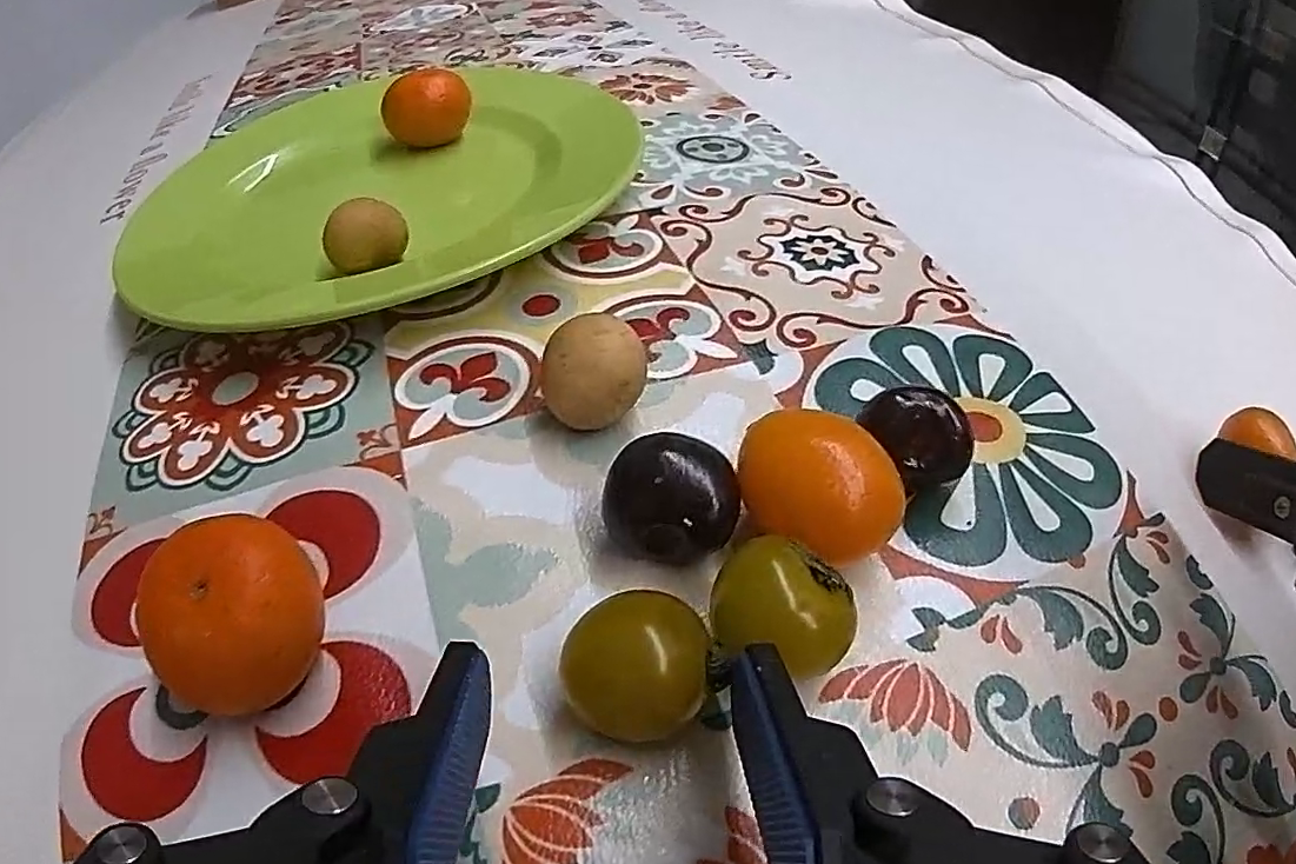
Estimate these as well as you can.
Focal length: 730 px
If some code reports x(the green tomato at (637, 665)) > x(the big orange at (228, 615)) for this photo, which way across the image, left or right, does its x-axis run? Answer: Right
Which is nearer the left edge of the frame, the green tomato at (637, 665) or the tan fruit at (365, 234)? Answer: The tan fruit
Switching sharp focus from the green tomato at (637, 665) to the tan fruit at (365, 234), should the focus distance move farther or nearer? Answer: Farther
